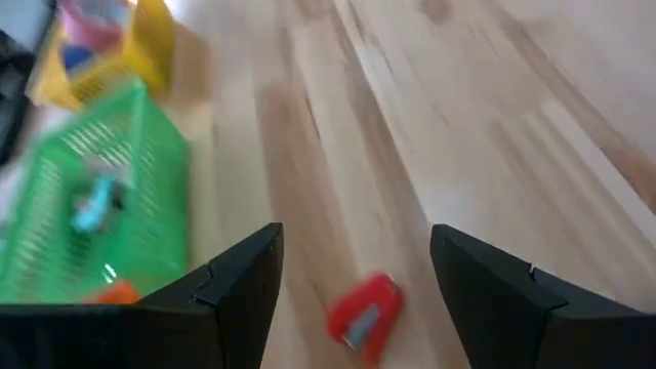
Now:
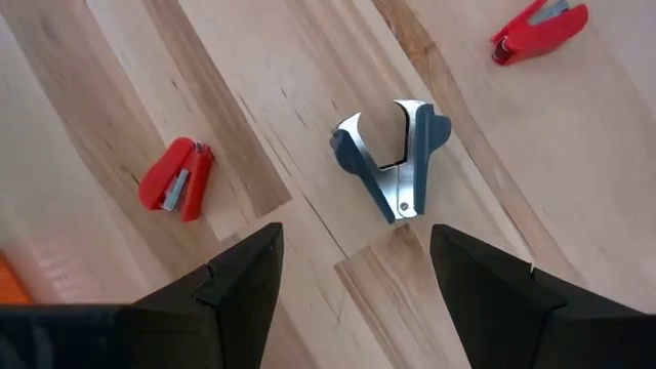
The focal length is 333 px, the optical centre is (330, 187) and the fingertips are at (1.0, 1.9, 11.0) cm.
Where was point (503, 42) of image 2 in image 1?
out of view
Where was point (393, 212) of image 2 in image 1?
out of view
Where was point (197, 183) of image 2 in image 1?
[383, 325]
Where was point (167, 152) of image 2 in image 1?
[360, 282]
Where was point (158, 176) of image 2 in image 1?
[346, 306]
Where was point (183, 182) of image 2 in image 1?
[370, 320]
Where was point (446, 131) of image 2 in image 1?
out of view
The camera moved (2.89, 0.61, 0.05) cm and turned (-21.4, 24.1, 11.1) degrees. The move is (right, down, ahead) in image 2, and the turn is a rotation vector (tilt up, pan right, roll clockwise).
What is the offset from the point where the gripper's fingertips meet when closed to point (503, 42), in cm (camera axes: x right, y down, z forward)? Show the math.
In image 1: out of view, so can't triangulate
Depth ≈ 16.0 cm
Right of the camera ≈ 8.4 cm
Down from the camera ≈ -7.1 cm
Offset = (right, down, depth) − fingertips = (8.4, -7.1, 16.0) − (1.0, 1.9, 11.0) = (7.4, -9.0, 5.0) cm
Would closing now pinch that exact spot? no
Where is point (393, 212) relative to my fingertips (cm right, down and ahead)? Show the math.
In image 1: out of view, so can't triangulate
Depth ≈ 15.8 cm
Right of the camera = (x − centre x) × depth / focal length = (393 − 330) × 15.8 / 333 = 3.0 cm
Down from the camera = (y − centre y) × depth / focal length = (212 − 187) × 15.8 / 333 = 1.2 cm
Offset = (right, down, depth) − fingertips = (3.0, 1.2, 15.8) − (1.0, 1.9, 11.0) = (2.0, -0.7, 4.8) cm
Would closing now pinch that exact spot? no
